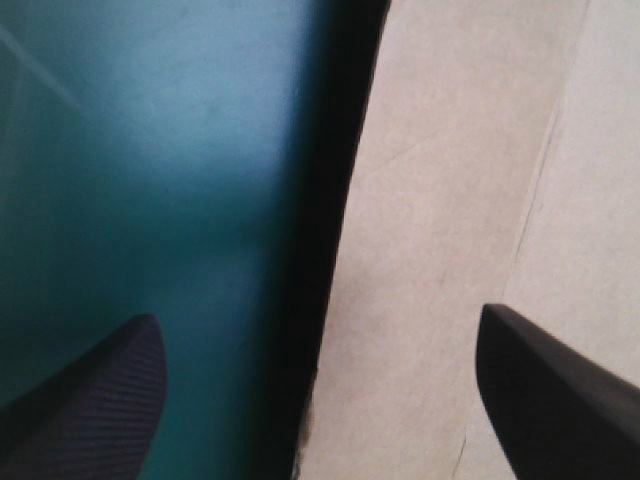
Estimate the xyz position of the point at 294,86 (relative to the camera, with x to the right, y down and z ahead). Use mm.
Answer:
(-6, -38, 147)

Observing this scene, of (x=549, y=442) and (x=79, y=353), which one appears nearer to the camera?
(x=549, y=442)

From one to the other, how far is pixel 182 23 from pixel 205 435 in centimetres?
12.7

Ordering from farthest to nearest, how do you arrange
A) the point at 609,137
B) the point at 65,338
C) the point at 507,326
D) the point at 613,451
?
the point at 609,137 > the point at 65,338 > the point at 507,326 > the point at 613,451

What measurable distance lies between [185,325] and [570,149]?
0.171 m

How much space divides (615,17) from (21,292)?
0.766 feet

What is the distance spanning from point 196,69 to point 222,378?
0.315 feet

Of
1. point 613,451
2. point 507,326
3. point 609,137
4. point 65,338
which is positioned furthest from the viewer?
point 609,137

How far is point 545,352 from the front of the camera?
0.301 ft

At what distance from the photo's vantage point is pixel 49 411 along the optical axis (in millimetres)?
77

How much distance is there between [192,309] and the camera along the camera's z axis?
150 millimetres

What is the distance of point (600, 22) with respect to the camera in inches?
7.86

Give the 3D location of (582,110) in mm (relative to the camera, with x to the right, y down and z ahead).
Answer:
(111, -44, 209)

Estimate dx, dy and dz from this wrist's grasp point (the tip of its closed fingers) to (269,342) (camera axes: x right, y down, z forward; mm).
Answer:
(-17, 11, 45)

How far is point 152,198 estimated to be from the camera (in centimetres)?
13.7

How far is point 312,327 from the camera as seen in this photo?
0.170m

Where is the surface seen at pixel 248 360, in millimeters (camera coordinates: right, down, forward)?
(-22, 48, 163)

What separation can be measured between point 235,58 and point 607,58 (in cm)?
16.2

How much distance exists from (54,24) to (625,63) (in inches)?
8.55

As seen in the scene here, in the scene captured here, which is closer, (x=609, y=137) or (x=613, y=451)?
(x=613, y=451)

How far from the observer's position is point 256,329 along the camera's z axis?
16.1 cm

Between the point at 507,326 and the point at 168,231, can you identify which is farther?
the point at 168,231

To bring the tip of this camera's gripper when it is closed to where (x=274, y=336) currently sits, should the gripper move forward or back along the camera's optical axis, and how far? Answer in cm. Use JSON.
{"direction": "forward", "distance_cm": 4.5}

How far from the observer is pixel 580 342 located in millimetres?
249

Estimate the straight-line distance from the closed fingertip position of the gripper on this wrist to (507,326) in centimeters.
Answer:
4.3

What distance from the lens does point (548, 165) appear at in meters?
0.207

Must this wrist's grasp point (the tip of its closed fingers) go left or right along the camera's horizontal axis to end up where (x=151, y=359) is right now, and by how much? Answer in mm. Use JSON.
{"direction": "left", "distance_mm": 38}
